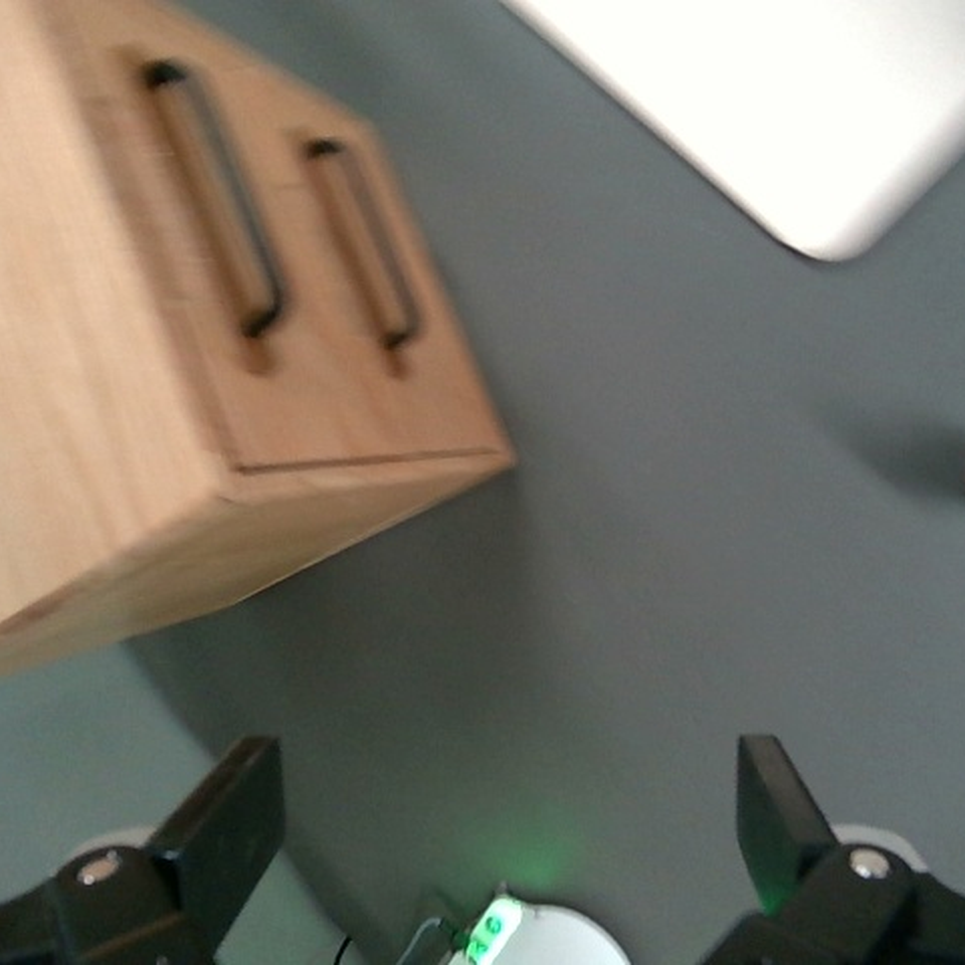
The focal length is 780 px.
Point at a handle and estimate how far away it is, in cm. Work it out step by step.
Position in the image: (212, 169)
Edge pixels: (169, 61), (270, 324)
Span in the image = sqrt((270 - 169)^2 + (324 - 61)^2) = 282 px
True span: about 15.8 cm
Distance = focal length * true span / span in the image = 780 * 15.8 / 282 = 43.7 cm
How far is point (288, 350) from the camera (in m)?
0.45
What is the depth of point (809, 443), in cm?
58.7
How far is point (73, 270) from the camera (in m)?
0.39
